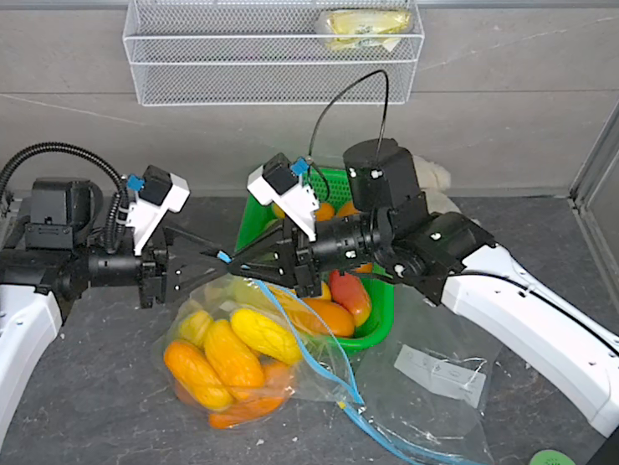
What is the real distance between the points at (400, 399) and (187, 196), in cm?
48.6
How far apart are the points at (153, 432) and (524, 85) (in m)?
0.86
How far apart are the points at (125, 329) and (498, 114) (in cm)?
77.2
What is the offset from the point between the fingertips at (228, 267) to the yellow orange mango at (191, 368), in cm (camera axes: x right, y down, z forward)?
-5.9, 14.2, 13.8
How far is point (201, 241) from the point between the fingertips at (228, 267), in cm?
5.6
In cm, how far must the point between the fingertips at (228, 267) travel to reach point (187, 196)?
9.9
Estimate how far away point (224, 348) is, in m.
0.84
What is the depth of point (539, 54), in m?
1.03
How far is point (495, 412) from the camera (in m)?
0.94
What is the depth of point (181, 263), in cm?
66.4
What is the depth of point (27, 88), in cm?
108.3
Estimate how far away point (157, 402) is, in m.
0.95
